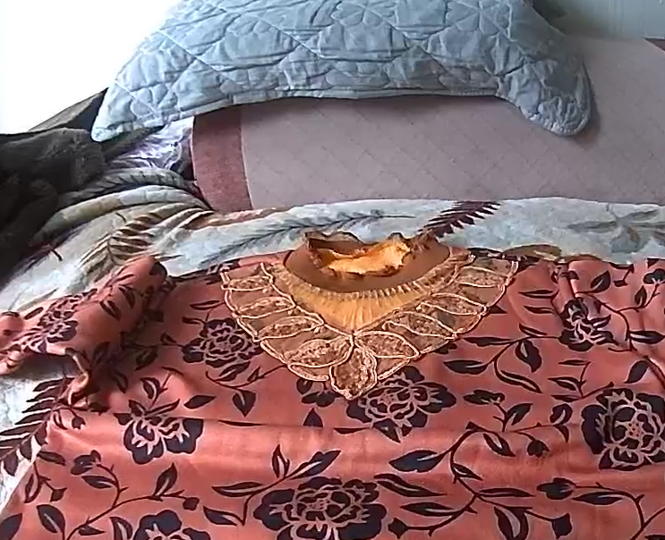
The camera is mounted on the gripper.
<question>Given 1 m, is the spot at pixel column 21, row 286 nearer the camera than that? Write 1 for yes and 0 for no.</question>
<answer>1</answer>
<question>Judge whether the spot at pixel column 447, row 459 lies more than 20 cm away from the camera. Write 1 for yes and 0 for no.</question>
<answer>1</answer>
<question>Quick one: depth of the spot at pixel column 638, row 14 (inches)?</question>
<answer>32.2 in</answer>
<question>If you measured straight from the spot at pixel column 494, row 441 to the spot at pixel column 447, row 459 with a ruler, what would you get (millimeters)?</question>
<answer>31 mm</answer>
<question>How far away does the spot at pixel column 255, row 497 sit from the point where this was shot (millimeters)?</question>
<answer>310 mm</answer>
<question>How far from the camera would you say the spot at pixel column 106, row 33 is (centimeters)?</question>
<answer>99.5 cm</answer>
